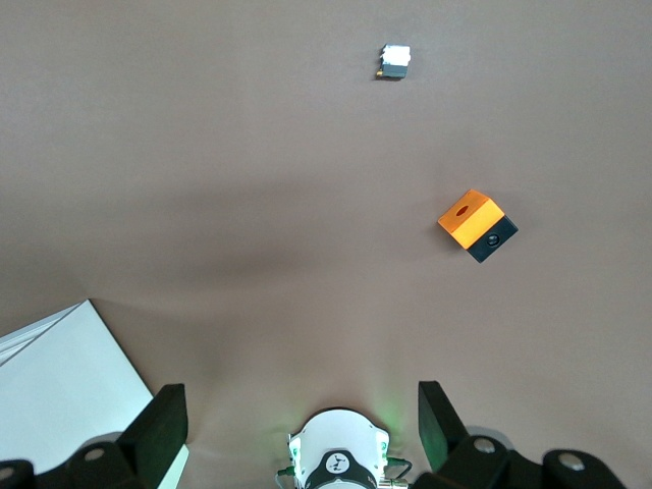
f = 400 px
[INFO] pixel 416,293 ↔ pixel 557,288 distance (cm): 24.0
[INFO] pixel 468,323 depth estimate (cm): 67.8
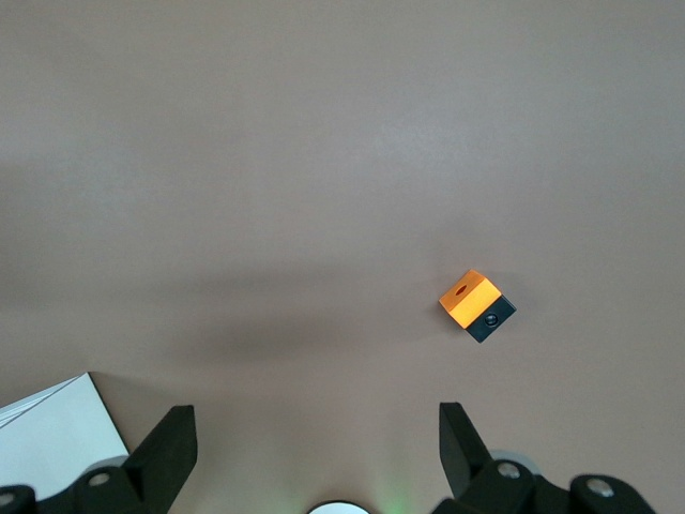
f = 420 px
[INFO] pixel 632,244 ↔ pixel 299,101 distance (cm): 55.2
[INFO] pixel 432,292 depth estimate (cm): 65.0
